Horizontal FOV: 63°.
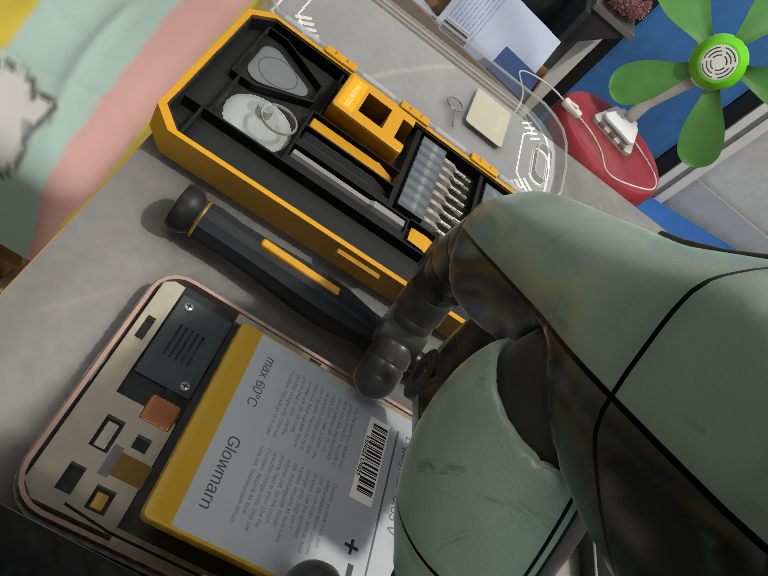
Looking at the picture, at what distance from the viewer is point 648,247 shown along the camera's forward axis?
0.088 meters

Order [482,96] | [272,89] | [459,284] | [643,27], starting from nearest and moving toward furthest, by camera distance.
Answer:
1. [459,284]
2. [272,89]
3. [482,96]
4. [643,27]

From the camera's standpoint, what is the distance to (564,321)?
84 millimetres

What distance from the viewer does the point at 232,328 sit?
0.193 metres

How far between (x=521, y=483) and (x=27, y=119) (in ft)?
2.069

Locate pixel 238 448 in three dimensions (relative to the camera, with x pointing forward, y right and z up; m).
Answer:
(0.164, -0.038, -0.042)

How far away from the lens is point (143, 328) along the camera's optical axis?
17.6cm

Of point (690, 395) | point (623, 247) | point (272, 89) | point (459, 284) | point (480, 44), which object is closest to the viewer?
point (690, 395)

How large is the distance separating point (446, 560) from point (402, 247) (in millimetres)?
158

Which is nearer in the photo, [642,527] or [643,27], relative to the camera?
[642,527]

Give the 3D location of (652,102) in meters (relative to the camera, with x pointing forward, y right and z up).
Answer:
(1.176, 0.502, 0.347)

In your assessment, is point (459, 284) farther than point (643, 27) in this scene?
No

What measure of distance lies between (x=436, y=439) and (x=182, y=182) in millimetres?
153

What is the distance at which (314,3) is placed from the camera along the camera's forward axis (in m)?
0.307

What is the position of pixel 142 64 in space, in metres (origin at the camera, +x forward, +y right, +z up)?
(0.681, -0.261, 0.242)

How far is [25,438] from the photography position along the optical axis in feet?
0.498

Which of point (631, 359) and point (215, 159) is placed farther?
point (215, 159)

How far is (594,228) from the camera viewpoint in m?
0.101

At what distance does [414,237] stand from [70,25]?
1.941 ft

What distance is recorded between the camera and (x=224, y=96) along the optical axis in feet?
0.753

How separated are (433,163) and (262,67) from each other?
0.080m

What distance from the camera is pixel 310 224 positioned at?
21.7cm

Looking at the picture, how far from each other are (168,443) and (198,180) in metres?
0.094
